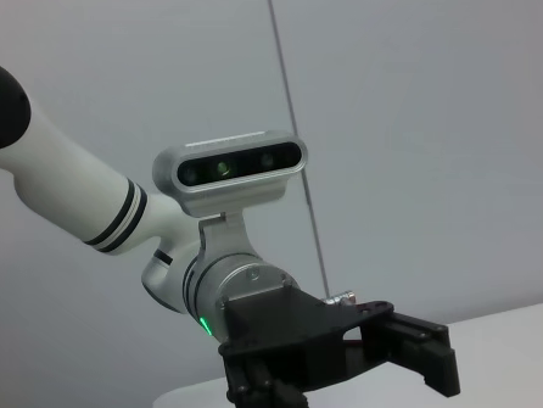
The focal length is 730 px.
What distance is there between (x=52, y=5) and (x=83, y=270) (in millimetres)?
285

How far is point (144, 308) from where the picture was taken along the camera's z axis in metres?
0.826

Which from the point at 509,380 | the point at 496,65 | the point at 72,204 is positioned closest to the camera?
the point at 72,204

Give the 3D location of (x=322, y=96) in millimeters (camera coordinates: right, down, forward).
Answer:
(56, -120, 818)

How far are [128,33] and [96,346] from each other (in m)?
0.345

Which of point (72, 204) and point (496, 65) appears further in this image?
point (496, 65)

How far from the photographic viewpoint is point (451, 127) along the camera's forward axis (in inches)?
33.12

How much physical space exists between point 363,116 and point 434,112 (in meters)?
0.082

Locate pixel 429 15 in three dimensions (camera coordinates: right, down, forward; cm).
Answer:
(17.6, -21.1, 82.1)

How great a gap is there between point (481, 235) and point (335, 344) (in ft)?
1.676

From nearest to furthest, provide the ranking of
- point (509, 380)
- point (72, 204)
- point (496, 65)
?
point (72, 204)
point (509, 380)
point (496, 65)

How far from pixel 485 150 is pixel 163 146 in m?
0.366

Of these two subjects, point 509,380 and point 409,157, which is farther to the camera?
point 409,157

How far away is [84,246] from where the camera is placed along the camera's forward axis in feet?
2.659

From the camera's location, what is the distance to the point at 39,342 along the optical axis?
0.818 metres

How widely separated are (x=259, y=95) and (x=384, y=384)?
1.087 feet

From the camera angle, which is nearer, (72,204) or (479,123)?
(72,204)

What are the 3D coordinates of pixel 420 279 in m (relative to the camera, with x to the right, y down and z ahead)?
(0.173, 0.087, 0.855)

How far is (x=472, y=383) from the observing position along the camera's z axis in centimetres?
68.9

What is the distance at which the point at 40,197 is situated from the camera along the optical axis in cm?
51.2

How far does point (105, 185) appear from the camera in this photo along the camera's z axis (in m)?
0.532

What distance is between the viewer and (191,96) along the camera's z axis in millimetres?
802

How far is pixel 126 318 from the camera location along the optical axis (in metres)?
0.825
